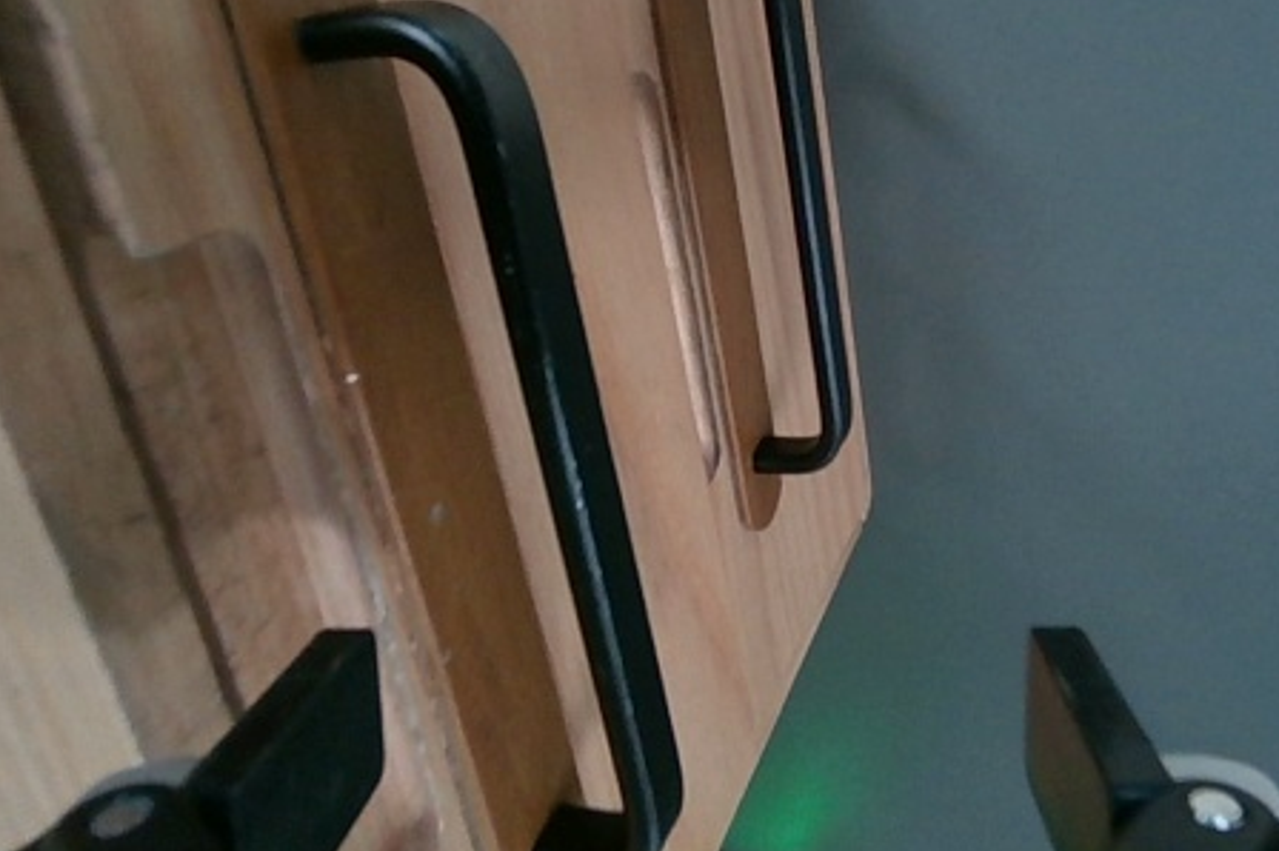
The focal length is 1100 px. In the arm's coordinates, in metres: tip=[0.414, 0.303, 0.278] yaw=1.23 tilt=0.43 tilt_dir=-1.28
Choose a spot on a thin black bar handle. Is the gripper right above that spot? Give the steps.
Thin black bar handle: at (598, 846)
Where the gripper would land: (1011, 133)
Error right in the picture ≈ -0.033 m
Error up in the picture ≈ -0.075 m
Picture right, in the arm's axes = (cos(yaw), sin(yaw)) = (cos(1.23), sin(1.23)) = (0.334, 0.942)
Picture up, in the arm's axes = (-sin(yaw), cos(yaw)) = (-0.942, 0.334)
Move = error right × picture right + error up × picture up = -0.033 × (0.334, 0.942) + (-0.075) × (-0.942, 0.334) = (0.060, -0.056) m
Goal = tip + move = (0.414, 0.303) + (0.060, -0.056) = (0.474, 0.247) m
Length of the move = √(0.060² + (-0.056)²) = 0.082 m
Lined up (within 0.02 m)? 0.082 ≥ 0.02, so no
